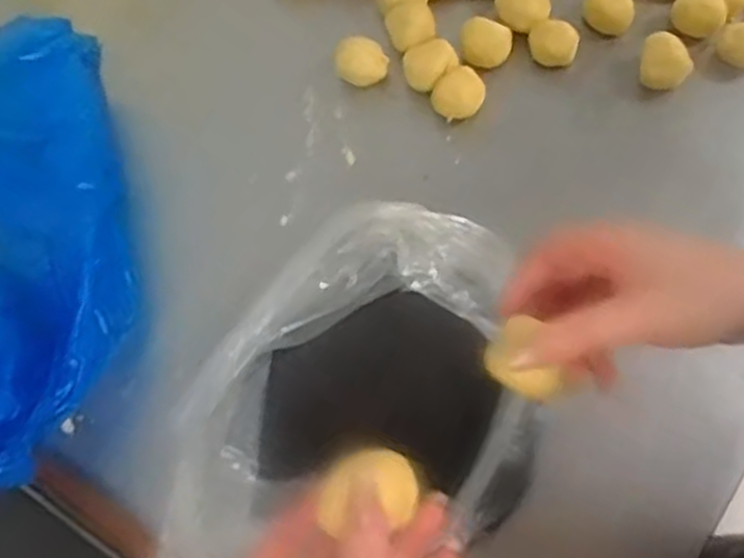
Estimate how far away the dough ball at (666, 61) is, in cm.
68.1
